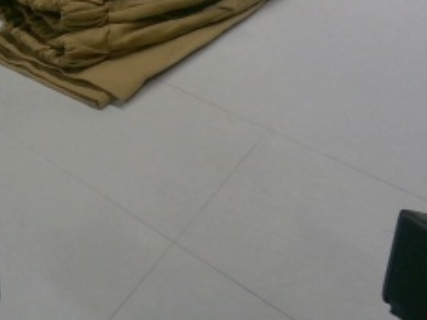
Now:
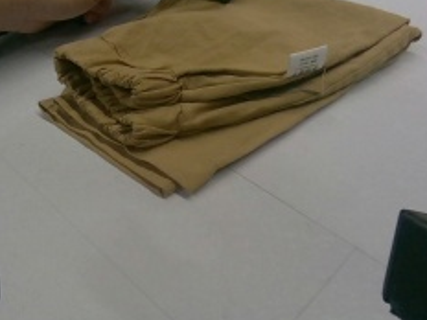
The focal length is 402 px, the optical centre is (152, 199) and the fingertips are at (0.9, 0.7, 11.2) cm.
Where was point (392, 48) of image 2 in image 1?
out of view
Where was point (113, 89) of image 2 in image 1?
[44, 17]
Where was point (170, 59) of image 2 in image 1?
out of view
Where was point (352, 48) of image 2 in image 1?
out of view
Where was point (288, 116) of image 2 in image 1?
[207, 32]
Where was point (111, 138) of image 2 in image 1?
[47, 64]
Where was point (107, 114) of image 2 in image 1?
[42, 42]
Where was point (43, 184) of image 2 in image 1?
out of view
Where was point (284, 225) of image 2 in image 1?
[206, 118]
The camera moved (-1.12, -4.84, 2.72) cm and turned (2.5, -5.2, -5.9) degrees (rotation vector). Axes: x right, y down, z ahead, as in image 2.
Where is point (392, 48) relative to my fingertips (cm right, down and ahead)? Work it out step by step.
Same point in image 1: out of view, so can't triangulate
Estimated depth ≈ 28.0 cm
Right of the camera ≈ 17.0 cm
Down from the camera ≈ -10.7 cm
Offset = (right, down, depth) - fingertips = (17.0, -10.7, 28.0) - (0.9, 0.7, 11.2) = (16.1, -11.4, 16.8) cm
Is that point where the fingertips would close? no
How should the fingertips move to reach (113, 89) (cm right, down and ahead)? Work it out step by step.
Same point in image 1: (44, 17)
Lens distortion: small
With the camera's turn undone = (44, 17) rotated by (-2.5, 5.2, 5.9) degrees = (101, 33)
Disparity in y = 33 - 89 = -56 px
Pixels from centre = 33 - 199 = -166 px
Depth = (focal length * move down - pixels from centre * move ahead) / disparity = (402 * (-4.84) - (-166) * 2.72) / (-56) = (-1945.68 - (-451.52)) / (-56) = -1494.16 / (-56) = 26.7 cm
Right of the camera = (x - centre x) * depth / focal length = (113 - 152) * 26.7 / 402 = -2.6 cm
Down from the camera = (y - centre y) * depth / focal length = (89 - 199) * 26.7 / 402 = -7.3 cm
Offset = (right, down, depth) - fingertips = (-2.6, -7.3, 26.7) - (0.9, 0.7, 11.2) = (-3.5, -8.0, 15.5) cm
Is that point where the fingertips would close? no
